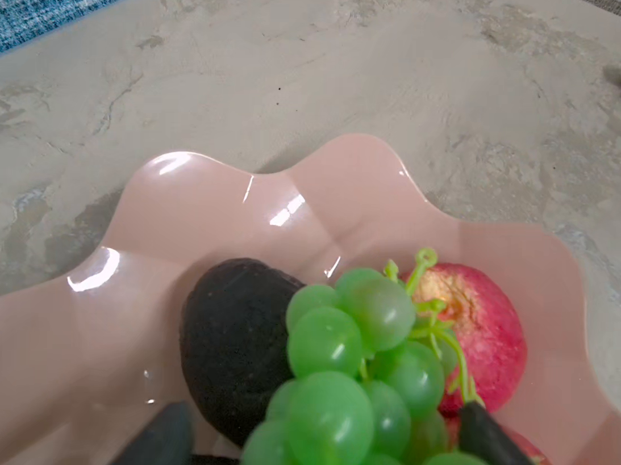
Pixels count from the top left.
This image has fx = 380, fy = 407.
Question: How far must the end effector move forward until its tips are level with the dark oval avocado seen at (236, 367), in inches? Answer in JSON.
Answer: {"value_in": 1.5}

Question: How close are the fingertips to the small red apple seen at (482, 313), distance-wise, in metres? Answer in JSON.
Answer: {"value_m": 0.079}

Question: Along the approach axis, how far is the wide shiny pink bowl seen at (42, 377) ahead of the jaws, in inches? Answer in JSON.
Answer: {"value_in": 1.6}

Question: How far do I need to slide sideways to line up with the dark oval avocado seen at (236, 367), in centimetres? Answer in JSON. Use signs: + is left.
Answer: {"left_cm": 3.0}

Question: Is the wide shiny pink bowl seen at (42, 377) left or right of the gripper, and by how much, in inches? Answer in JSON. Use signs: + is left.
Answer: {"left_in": 4.1}

